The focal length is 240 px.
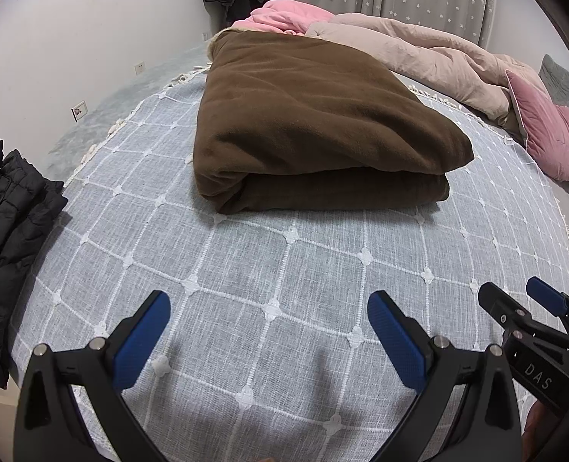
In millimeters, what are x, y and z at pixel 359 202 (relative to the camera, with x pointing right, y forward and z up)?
(70, 211, 27)

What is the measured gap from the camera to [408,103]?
183 millimetres

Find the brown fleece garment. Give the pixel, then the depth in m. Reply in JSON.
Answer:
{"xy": [315, 132], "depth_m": 0.161}

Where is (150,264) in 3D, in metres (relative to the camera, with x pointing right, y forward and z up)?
(-0.112, 0.174, -0.029)

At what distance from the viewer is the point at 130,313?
5.83 inches

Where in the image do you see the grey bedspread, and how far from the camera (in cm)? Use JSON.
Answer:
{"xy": [277, 276], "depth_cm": 17.9}

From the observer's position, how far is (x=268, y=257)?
188 millimetres

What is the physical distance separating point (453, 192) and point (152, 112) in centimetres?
48.1

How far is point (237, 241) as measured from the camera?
194mm

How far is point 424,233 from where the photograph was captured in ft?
0.70

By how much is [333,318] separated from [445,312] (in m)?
0.11

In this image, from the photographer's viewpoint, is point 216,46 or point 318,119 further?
point 216,46

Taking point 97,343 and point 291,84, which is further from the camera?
point 291,84

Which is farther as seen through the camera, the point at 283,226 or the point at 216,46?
the point at 216,46

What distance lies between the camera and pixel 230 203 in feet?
0.67

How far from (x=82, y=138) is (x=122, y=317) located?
0.36 metres

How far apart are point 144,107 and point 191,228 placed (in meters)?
0.30

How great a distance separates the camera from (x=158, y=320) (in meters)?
0.09

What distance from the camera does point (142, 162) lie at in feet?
0.81
